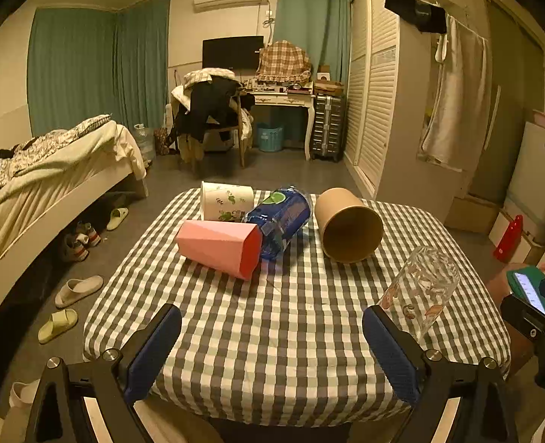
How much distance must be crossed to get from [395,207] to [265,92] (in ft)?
7.023

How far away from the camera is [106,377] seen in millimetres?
46

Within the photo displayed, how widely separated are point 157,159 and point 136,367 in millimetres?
2816

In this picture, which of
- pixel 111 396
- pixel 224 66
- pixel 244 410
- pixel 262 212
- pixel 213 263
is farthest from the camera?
pixel 224 66

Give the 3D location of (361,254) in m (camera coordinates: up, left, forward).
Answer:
(-0.044, -0.122, 0.298)

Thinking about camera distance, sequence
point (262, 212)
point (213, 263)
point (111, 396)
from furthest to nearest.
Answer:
point (262, 212) > point (213, 263) > point (111, 396)

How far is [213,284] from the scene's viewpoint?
0.864 ft

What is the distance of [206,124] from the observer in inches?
63.49

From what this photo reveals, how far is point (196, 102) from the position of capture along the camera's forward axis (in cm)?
144.6

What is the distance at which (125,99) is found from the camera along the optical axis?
2634 millimetres

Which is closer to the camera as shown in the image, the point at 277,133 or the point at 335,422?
the point at 335,422

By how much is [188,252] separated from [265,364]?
16.2 centimetres

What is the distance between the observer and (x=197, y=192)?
1.554 feet

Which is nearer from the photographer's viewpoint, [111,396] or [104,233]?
[111,396]

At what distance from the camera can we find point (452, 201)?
1.272 metres

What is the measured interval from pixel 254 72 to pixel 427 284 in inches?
110.66

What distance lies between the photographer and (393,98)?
1022 millimetres

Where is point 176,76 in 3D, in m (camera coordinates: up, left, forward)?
(1.949, 1.247, 2.439)

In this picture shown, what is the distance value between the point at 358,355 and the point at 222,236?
19.2 cm

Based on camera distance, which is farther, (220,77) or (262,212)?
(220,77)

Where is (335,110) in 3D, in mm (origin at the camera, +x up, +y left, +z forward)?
(1134, -629, 2096)

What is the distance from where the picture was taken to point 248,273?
269mm

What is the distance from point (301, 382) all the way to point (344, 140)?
8.496ft
